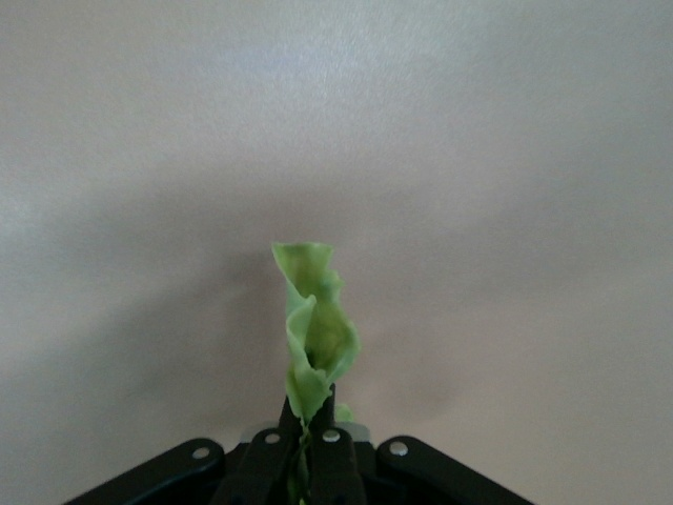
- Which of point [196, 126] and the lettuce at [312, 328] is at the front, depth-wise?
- the lettuce at [312, 328]
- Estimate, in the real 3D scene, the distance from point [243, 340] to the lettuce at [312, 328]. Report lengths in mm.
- 80 millimeters
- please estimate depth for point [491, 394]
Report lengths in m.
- 0.238 meters
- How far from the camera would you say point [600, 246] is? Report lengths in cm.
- 22.0 centimeters
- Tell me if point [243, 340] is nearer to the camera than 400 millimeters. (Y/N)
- Y
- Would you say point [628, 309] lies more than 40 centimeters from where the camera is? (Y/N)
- N
